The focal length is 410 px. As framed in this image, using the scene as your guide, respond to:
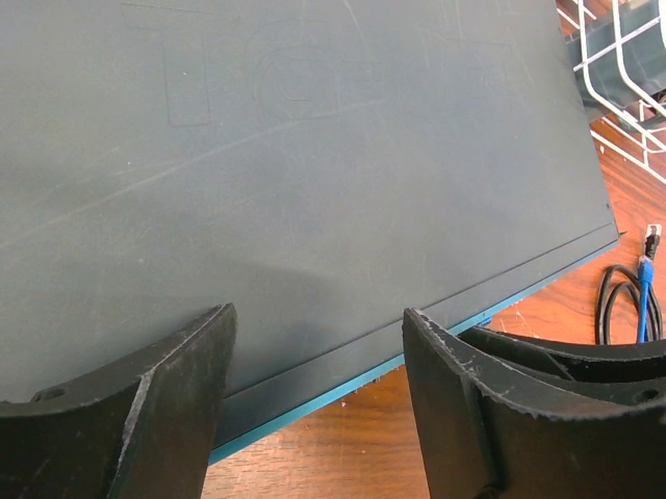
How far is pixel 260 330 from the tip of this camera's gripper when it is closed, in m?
0.025

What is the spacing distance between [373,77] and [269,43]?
0.189ft

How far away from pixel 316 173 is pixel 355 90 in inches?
2.02

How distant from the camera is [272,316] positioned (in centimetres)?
16.0

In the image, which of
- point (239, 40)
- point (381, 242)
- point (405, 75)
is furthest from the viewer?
point (405, 75)

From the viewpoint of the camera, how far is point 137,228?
137 mm

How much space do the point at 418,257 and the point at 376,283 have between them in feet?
0.104

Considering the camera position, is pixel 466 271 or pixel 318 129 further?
pixel 466 271

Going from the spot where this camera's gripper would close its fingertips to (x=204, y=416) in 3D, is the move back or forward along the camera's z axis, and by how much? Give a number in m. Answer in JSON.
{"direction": "back", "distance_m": 0.033}

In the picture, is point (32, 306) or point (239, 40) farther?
point (239, 40)

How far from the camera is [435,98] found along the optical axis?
232mm

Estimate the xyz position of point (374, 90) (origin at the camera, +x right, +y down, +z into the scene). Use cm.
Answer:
(1.8, -8.3, 20.6)

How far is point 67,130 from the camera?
0.129 metres

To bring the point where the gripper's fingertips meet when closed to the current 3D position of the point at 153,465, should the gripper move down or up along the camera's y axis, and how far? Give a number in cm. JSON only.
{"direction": "down", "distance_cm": 2.0}

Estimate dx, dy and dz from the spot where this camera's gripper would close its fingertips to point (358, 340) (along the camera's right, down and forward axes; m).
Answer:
(0.016, 0.015, 0.033)

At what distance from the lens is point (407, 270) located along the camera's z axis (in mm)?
203

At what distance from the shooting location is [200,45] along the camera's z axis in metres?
0.157

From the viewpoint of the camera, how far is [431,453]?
4.26 inches

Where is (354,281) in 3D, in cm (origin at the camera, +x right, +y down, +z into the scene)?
(0.7, 1.3, 18.4)

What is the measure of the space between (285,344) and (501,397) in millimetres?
103

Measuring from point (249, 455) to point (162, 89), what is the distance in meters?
0.162

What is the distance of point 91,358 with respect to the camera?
125 millimetres

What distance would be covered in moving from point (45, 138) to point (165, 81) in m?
0.045

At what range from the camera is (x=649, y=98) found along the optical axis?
0.313m

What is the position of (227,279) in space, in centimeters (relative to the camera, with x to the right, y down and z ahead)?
(-4.2, 1.0, 15.2)

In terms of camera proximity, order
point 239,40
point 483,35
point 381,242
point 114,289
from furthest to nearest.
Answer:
point 483,35 → point 381,242 → point 239,40 → point 114,289

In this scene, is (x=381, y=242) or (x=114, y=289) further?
(x=381, y=242)
